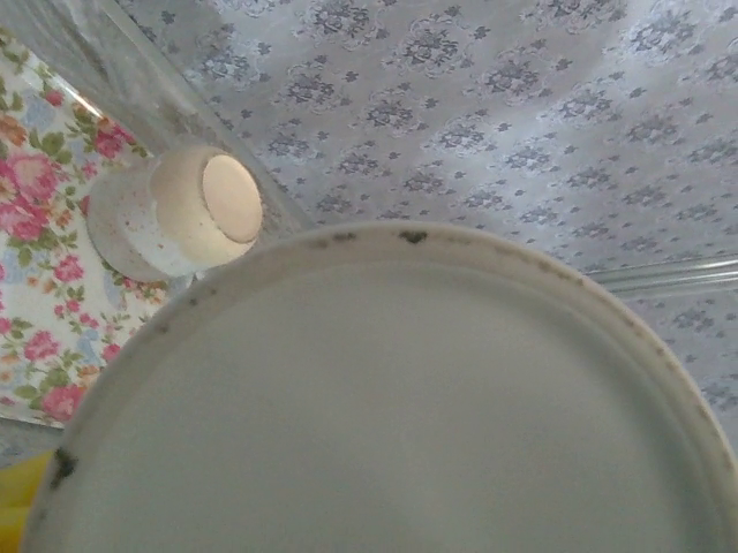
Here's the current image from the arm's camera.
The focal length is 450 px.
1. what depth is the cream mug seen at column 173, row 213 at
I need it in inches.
11.5
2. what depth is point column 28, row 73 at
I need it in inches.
11.5
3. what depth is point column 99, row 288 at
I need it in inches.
12.6
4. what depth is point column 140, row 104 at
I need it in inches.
15.0
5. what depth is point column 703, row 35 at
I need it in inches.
15.5
